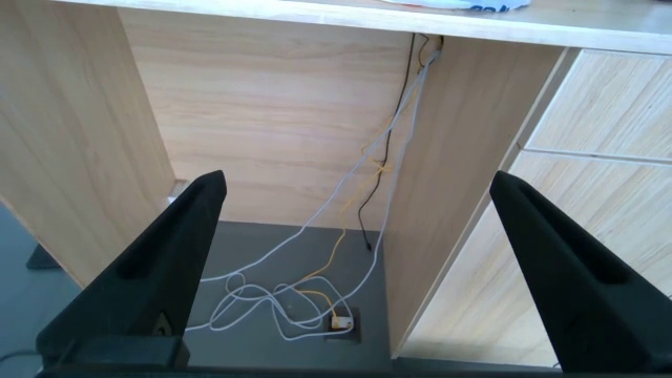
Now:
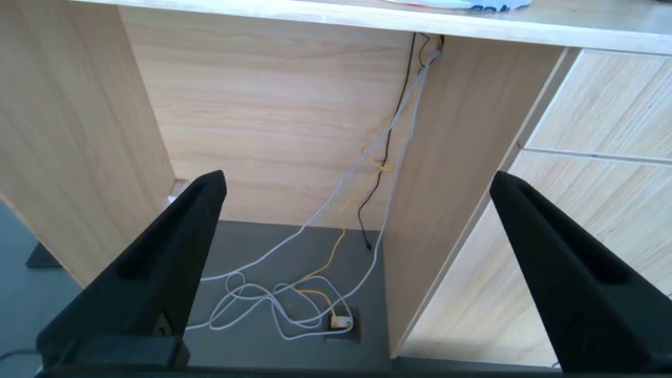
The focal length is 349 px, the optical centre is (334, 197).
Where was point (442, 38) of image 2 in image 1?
[442, 38]
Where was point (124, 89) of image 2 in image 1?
[124, 90]
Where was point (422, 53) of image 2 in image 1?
[422, 53]
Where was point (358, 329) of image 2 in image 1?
[359, 329]
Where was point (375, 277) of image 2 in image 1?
[375, 278]
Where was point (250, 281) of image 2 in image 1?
[250, 282]
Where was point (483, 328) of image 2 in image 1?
[484, 326]
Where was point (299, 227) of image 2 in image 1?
[300, 227]
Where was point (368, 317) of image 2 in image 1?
[368, 318]
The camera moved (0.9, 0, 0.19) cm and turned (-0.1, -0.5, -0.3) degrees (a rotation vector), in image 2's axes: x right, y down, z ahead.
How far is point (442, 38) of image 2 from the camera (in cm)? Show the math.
In image 1: (442, 38)
Lens distortion: small
Corrected for the turn = (442, 38) rotated by (0.1, 0.5, 0.3) degrees = (446, 37)
Disparity in x = 446 - 442 = 4 px, too small to triangulate
Estimated depth ≈ 68.2 cm
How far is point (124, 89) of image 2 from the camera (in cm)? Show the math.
In image 1: (124, 90)
Lens distortion: small
Corrected for the turn = (124, 90) rotated by (0.1, 0.5, 0.3) degrees = (129, 89)
Disparity in x = 129 - 124 = 5 px, too small to triangulate
Estimated depth ≈ 75.1 cm
